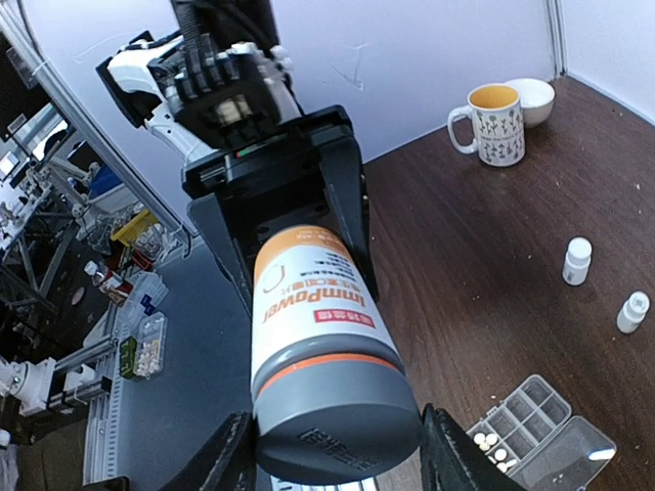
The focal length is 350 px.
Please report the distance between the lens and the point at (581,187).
44.0 centimeters or so.
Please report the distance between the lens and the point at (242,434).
7.6 centimeters or so.
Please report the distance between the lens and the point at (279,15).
52.5 centimeters or so.
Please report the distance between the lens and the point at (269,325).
10.9 centimeters or so.
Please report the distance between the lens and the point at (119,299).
71.9 centimeters or so.
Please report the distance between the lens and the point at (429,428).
7.9 centimeters or so.
